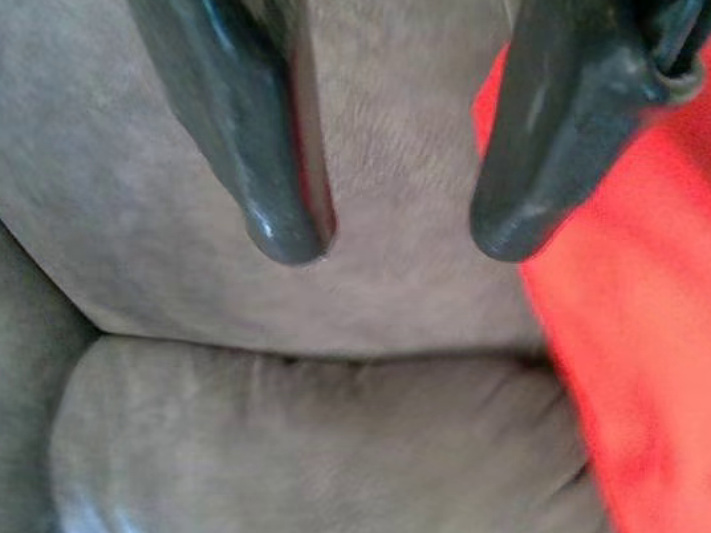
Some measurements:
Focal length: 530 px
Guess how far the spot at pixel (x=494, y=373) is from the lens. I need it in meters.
The depth is 0.312 meters.

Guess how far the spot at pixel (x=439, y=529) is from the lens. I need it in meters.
The depth is 0.283 meters.

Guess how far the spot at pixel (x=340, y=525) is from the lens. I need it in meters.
The depth is 0.317 meters.

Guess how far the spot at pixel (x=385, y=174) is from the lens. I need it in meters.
The depth is 0.276 meters.

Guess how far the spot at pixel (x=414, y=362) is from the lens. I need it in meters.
The depth is 0.343 meters.

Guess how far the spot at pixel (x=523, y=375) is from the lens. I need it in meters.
The depth is 0.306 meters.

